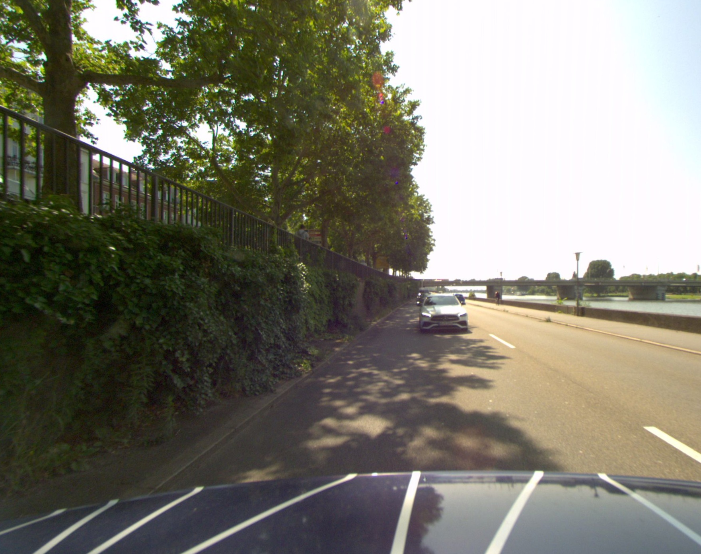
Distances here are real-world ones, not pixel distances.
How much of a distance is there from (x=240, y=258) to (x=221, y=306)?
1422mm

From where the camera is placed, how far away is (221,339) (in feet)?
17.1

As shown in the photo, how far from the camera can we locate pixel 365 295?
22.2m

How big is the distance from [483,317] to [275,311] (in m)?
16.8

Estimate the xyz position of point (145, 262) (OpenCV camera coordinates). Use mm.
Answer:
(-1983, -135, 4112)

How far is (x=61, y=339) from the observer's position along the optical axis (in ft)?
10.9

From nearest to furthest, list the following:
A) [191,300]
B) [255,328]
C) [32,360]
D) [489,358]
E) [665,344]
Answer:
[32,360] → [191,300] → [255,328] → [489,358] → [665,344]

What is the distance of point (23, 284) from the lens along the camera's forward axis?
10.5ft

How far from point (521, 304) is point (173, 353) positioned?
33.6 meters

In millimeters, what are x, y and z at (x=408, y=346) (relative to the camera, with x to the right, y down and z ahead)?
(1852, 2110, 10791)

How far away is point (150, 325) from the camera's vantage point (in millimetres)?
4221

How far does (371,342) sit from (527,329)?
7371mm

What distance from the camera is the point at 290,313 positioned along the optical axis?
803cm

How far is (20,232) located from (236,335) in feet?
10.3

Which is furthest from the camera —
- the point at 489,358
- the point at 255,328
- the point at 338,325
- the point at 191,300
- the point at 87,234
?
the point at 338,325

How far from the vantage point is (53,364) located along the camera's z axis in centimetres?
380

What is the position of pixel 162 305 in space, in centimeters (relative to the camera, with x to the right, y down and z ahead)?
(-187, 31, 418)

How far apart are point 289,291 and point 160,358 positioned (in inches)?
160

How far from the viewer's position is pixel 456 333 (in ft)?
43.7

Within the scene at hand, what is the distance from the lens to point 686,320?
11212mm

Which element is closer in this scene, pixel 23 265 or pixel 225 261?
pixel 23 265

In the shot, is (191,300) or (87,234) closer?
(87,234)

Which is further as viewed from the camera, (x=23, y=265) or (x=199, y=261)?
(x=199, y=261)
